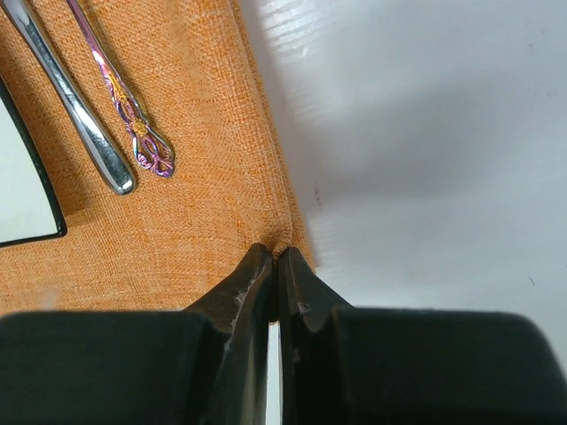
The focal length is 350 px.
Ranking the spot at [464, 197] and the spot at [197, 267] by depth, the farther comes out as the spot at [197, 267].
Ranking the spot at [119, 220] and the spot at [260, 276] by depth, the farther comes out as the spot at [119, 220].
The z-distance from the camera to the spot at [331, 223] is 18.2cm.
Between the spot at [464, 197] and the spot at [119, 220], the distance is 18.1cm.
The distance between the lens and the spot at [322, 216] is 18.1cm.
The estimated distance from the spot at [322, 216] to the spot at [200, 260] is 7.2cm.
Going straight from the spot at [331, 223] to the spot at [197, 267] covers 8.0cm.
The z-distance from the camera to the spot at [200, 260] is 19.4cm.
